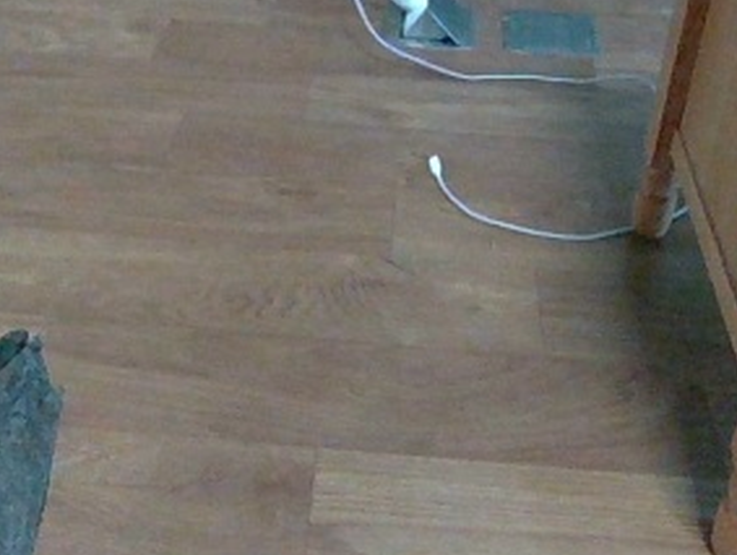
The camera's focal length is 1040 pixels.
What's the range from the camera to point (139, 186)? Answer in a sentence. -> I'd say 106.4 cm.
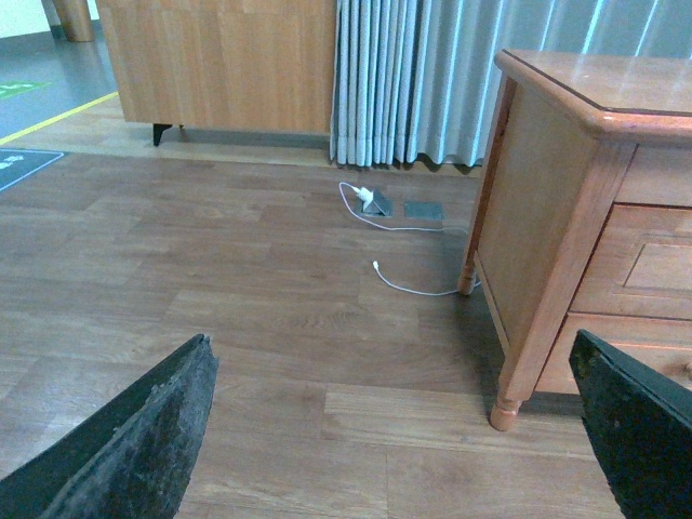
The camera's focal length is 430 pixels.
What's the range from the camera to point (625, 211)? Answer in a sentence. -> I'd say 46.0 cm.
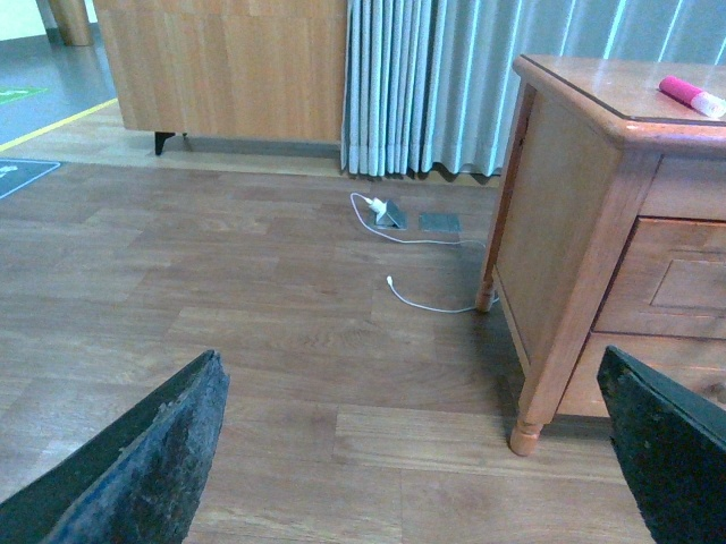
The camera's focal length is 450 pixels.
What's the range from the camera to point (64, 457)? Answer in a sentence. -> I'd say 68.4 cm.
